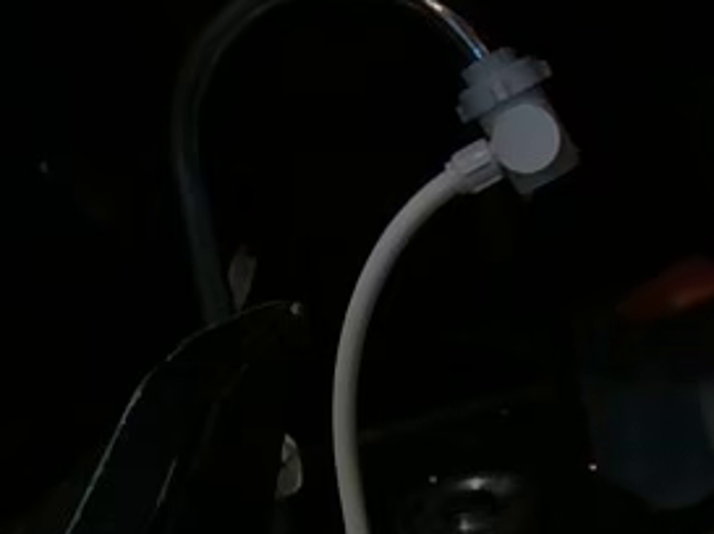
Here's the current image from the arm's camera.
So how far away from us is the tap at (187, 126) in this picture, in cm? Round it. 49
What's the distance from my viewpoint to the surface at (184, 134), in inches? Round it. 19
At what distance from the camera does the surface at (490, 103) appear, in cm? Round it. 43
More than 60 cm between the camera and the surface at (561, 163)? no
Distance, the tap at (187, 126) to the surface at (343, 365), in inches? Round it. 5
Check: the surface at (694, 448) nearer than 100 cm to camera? yes
